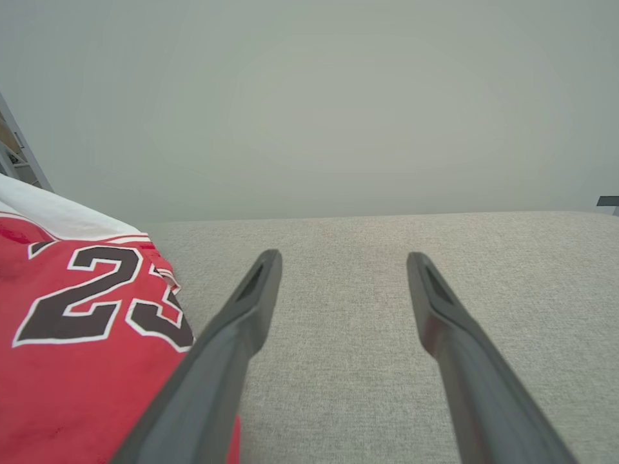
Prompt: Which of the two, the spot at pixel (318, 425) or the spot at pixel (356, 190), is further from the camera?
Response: the spot at pixel (356, 190)

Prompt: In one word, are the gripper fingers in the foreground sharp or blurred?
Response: Blurred

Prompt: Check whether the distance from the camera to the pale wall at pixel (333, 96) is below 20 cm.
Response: no

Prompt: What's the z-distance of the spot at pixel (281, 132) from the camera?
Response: 56.6 cm

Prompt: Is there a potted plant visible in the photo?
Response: No, there is no potted plant visible in the photo.

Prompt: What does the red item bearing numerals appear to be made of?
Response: It appears to be made of fabric.

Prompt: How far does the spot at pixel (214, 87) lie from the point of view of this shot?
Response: 54.9 cm

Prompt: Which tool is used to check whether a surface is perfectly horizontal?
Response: A spirit level

